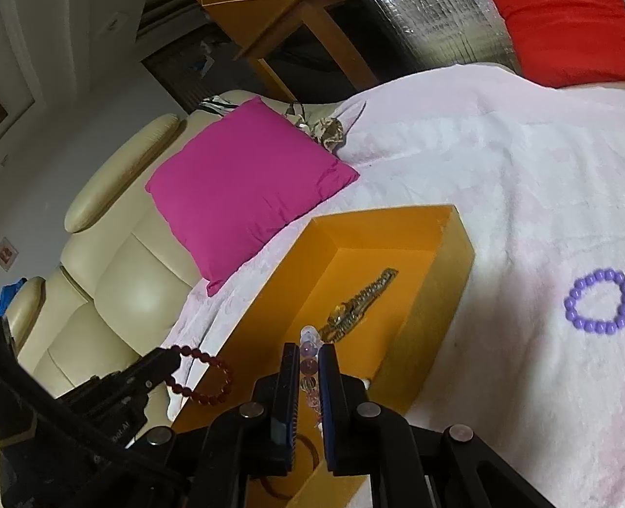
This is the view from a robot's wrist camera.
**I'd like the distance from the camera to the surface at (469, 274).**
25.0 centimeters.

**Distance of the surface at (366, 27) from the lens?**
79.8 centimeters.

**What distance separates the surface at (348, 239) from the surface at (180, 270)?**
46.8 centimeters.

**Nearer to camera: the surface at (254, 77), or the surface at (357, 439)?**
The surface at (357, 439).

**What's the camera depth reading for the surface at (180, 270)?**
67.2 centimeters.

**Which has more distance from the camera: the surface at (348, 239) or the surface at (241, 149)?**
The surface at (241, 149).

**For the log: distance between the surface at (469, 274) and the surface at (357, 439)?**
22.6 centimeters.

